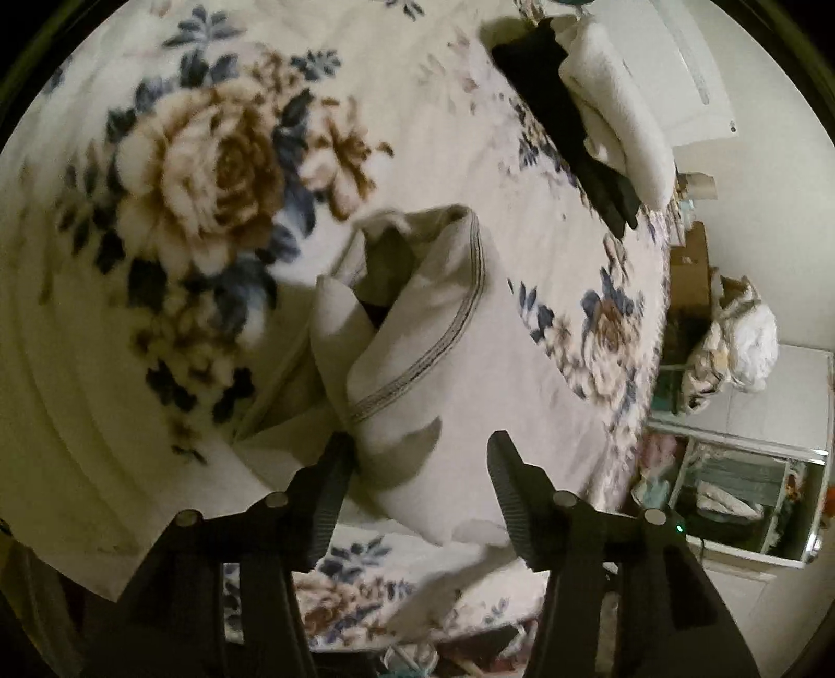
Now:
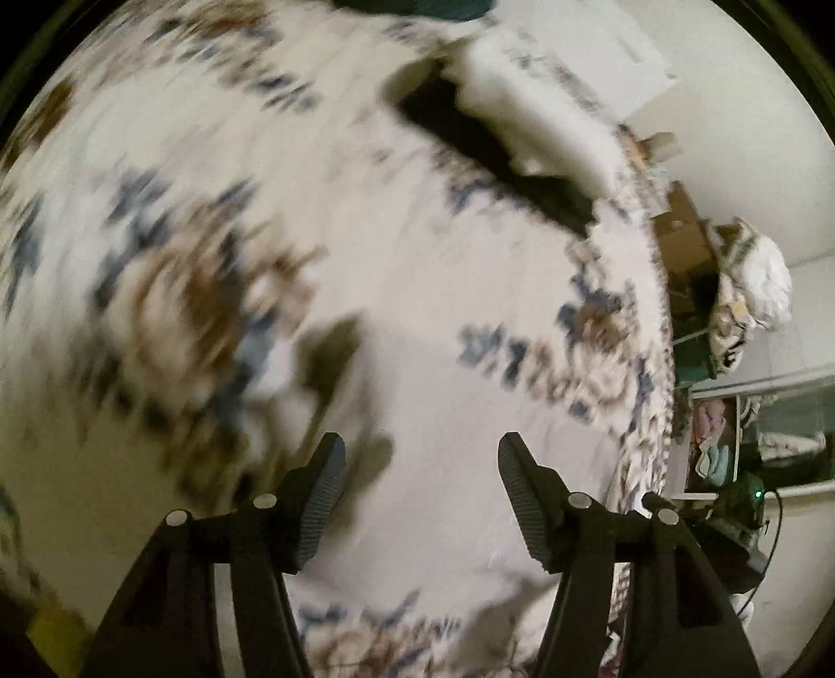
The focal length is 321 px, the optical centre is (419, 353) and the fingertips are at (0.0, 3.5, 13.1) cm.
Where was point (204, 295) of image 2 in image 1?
[258, 145]
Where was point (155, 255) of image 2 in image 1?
[206, 91]
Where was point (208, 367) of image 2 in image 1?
[229, 231]
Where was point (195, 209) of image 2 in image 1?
[267, 60]
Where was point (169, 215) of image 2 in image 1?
[234, 59]
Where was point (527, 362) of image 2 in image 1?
[548, 333]
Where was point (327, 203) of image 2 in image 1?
[411, 105]
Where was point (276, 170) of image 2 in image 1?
[367, 54]
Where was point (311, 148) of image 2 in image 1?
[406, 49]
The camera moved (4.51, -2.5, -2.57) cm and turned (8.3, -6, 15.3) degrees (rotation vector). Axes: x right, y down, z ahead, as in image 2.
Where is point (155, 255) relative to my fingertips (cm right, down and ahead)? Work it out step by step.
In image 1: (206, 91)
Lens distortion: too large to triangulate
Depth by eye ≈ 15.6 cm
Right of the camera ≈ -18.0 cm
Down from the camera ≈ -6.7 cm
From the fingertips = (right, down, depth) − fingertips = (-18.0, -6.7, 15.6) − (0.0, 3.5, 13.1) = (-18.0, -10.2, 2.5) cm
Between the fingers? no
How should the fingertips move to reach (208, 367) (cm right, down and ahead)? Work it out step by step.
In image 1: (229, 231)
Lens distortion: too large to triangulate
Depth by eye ≈ 17.3 cm
Right of the camera ≈ -13.5 cm
Down from the camera ≈ 0.9 cm
From the fingertips = (right, down, depth) − fingertips = (-13.5, 0.9, 17.3) − (0.0, 3.5, 13.1) = (-13.5, -2.6, 4.2) cm
Between the fingers? no
